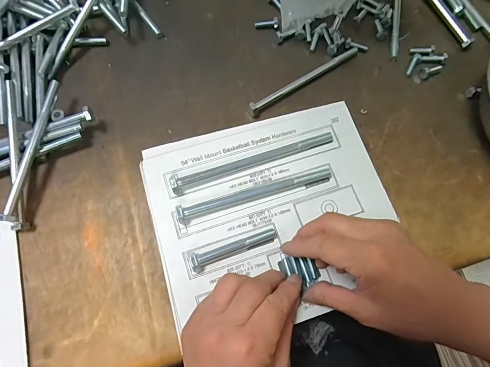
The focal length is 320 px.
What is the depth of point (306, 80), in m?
0.38
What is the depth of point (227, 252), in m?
0.28
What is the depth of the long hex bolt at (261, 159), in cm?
31.5
